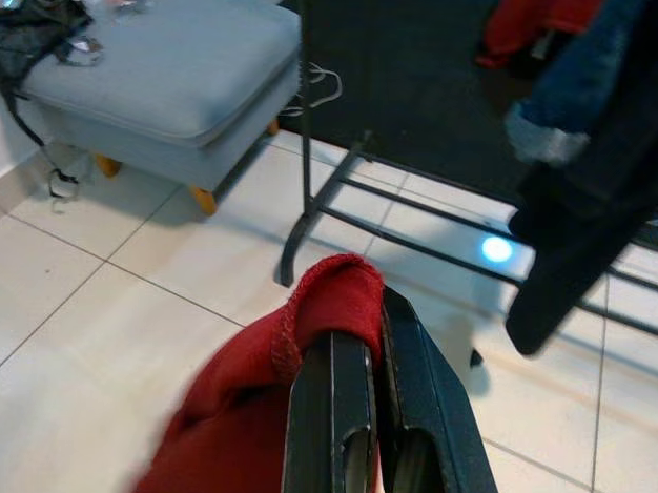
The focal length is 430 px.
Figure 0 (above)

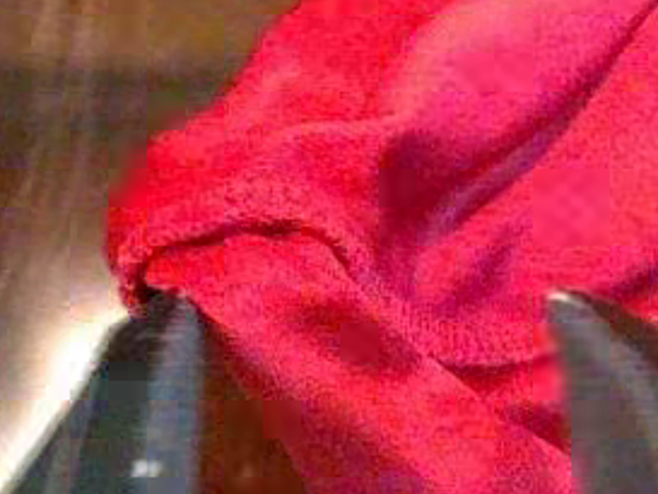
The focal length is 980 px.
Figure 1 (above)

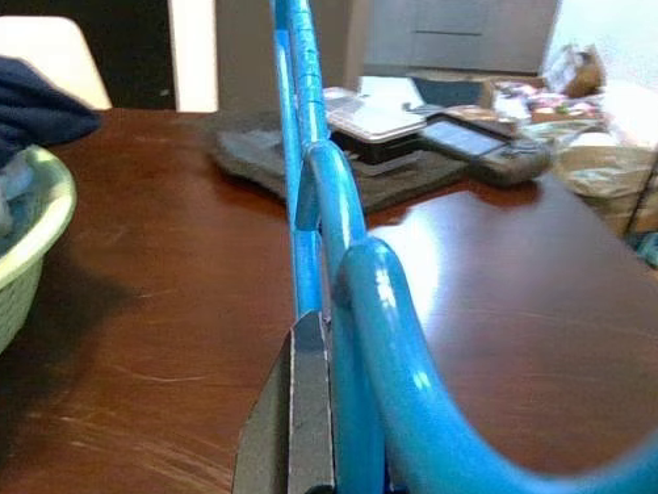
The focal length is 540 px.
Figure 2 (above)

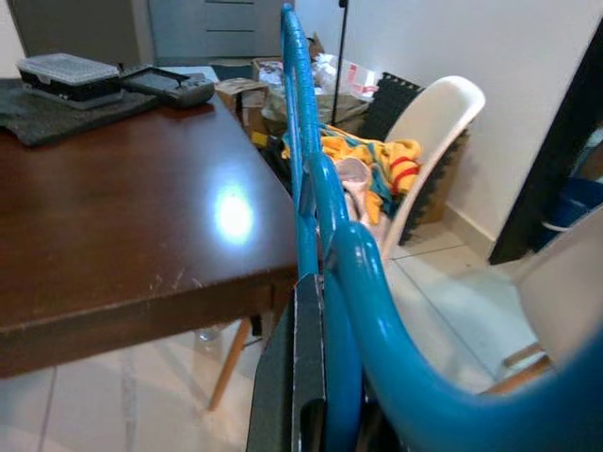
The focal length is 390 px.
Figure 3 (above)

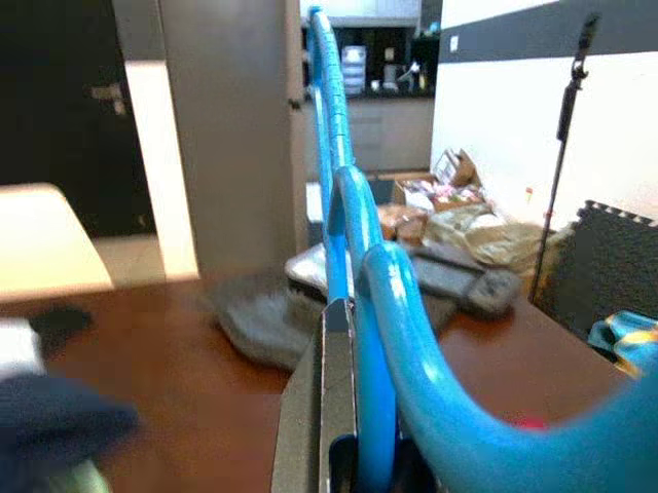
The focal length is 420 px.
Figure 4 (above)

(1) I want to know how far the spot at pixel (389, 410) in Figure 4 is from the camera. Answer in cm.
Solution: 6.4cm
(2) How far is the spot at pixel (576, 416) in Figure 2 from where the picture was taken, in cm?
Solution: 33.0cm
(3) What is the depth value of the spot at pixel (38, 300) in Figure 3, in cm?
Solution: 30.9cm
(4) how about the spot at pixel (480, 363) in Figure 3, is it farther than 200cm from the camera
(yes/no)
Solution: no
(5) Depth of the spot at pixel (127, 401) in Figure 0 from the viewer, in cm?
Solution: 84.4cm
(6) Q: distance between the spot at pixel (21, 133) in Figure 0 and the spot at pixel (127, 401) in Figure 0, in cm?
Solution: 78.4cm
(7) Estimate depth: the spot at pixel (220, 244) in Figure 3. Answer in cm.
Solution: 38.8cm
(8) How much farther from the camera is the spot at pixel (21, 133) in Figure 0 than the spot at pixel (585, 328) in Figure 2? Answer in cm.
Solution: 72.6cm
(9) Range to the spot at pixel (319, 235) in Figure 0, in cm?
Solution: 109.9cm
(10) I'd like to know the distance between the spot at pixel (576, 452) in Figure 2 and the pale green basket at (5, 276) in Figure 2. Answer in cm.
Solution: 31.4cm
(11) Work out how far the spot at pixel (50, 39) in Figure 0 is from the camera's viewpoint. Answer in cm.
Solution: 92.5cm
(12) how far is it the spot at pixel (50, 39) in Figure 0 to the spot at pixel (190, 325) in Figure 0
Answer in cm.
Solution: 69.5cm
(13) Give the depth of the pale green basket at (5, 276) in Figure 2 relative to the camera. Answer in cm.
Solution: 24.4cm
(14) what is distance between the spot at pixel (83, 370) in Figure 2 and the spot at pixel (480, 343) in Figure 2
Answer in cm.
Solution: 25.8cm
